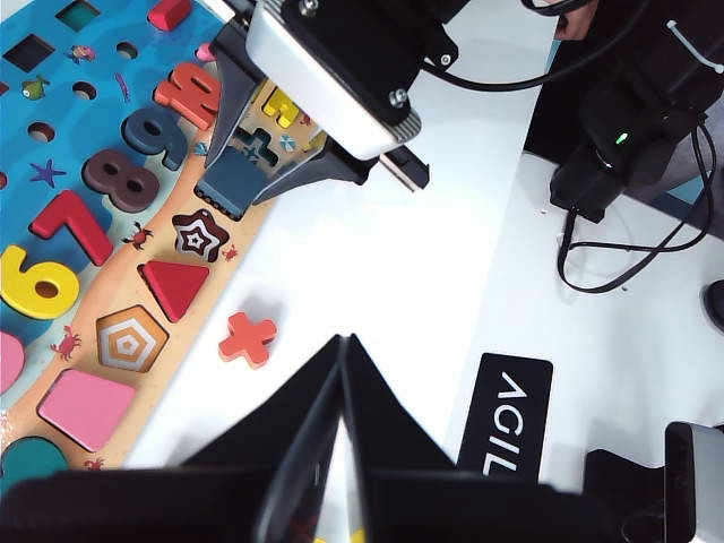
Operator: Check whether the distance from the camera to the loose orange cross at [247, 337] is below 50 cm.
Robot: yes
Operator: is the point at [416, 94] behind the point at [290, 180] depth-wise
Robot: yes
Operator: Check: the desk at [385, 284] nearer than 30 cm to camera?
Robot: no
